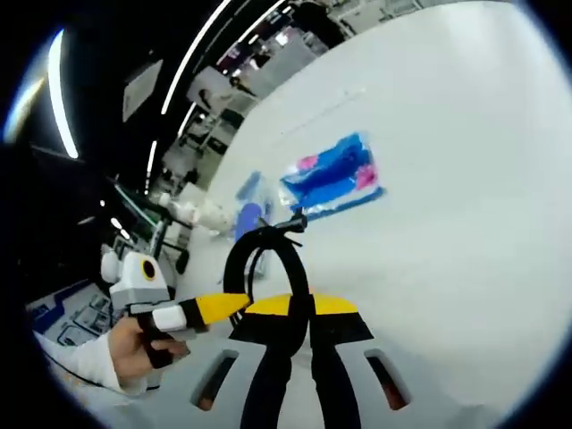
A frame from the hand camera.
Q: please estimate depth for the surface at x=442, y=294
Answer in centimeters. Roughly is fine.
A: about 10 cm
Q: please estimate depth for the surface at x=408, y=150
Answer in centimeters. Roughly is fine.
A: about 18 cm
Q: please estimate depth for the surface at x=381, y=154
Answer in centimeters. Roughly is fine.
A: about 21 cm
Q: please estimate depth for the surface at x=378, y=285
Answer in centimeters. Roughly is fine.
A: about 14 cm
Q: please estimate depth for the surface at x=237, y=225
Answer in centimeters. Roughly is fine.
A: about 36 cm
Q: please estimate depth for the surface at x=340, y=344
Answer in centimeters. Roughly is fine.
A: about 6 cm
